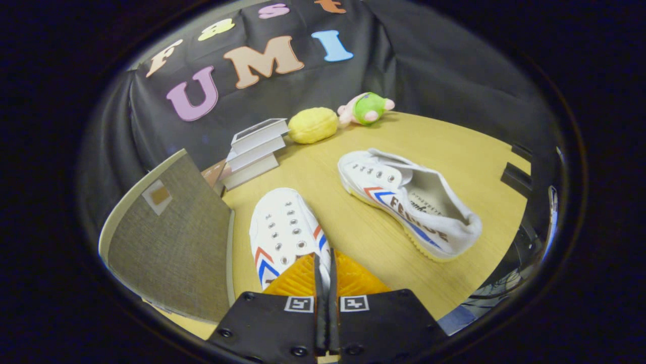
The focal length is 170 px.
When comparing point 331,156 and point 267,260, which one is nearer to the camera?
point 267,260

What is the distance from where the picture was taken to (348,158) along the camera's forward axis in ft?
0.81

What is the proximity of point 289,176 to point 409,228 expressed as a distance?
29.6 cm

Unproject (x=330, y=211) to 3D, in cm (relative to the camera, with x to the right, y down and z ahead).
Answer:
(0.6, 3.9, 24.3)

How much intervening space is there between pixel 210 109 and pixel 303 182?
779 mm

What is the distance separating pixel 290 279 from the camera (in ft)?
0.31

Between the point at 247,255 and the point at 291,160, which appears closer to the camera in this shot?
the point at 247,255

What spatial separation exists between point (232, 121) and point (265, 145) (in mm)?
530

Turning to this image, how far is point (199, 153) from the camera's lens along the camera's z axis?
70.4cm

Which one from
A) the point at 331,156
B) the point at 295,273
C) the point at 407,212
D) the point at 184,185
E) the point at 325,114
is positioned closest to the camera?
the point at 295,273

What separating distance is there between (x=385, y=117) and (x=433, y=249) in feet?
1.87

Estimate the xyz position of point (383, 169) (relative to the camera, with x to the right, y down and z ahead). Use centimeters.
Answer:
(6.4, -2.4, 17.7)

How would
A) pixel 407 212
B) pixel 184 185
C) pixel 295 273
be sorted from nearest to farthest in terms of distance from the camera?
pixel 295 273 → pixel 407 212 → pixel 184 185

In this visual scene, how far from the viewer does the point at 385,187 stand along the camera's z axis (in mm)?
163

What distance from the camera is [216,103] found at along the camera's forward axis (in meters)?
0.61

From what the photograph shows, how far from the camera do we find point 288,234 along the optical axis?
16.0 centimetres

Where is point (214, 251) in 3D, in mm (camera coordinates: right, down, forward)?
(-151, 97, 170)

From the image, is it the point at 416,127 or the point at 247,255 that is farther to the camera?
the point at 416,127

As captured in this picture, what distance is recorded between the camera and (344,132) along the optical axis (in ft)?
1.65

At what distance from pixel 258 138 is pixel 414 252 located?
0.44m

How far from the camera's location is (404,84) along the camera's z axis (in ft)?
2.67

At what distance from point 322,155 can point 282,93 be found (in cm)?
61.6

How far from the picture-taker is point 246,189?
0.38 m
